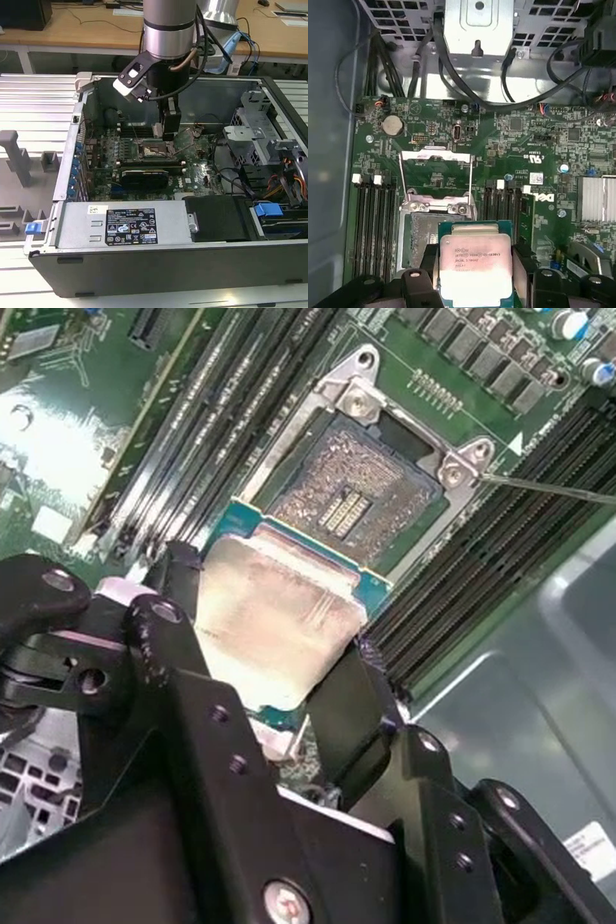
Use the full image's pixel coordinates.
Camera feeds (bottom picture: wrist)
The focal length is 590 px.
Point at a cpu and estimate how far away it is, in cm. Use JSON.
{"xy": [274, 619], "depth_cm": 14.3}
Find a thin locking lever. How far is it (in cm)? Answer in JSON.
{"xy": [570, 493], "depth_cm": 22.2}
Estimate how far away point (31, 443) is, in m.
0.219
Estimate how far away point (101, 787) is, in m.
0.098
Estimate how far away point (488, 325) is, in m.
0.193
